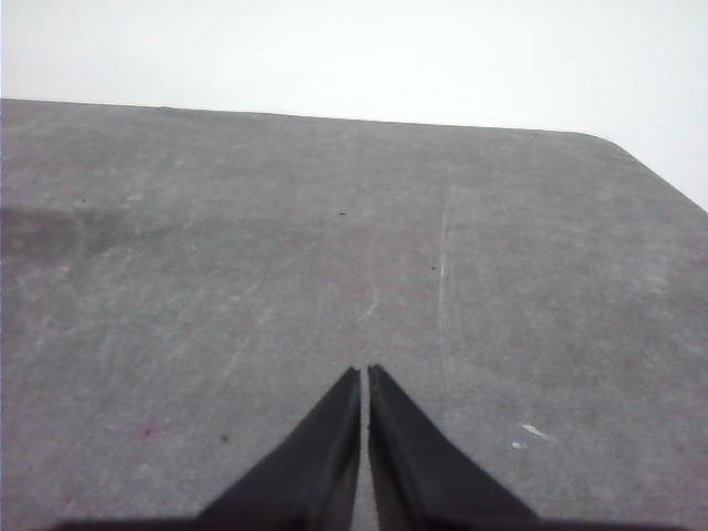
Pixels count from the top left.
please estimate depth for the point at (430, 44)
approx. 64.8 centimetres

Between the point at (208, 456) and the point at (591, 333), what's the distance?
approx. 24.9 centimetres

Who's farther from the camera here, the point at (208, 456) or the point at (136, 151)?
the point at (136, 151)

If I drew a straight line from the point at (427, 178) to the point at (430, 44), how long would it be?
approx. 21.9 centimetres

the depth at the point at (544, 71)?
approx. 66.5 centimetres

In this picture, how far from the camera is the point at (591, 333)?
approx. 33.4 centimetres

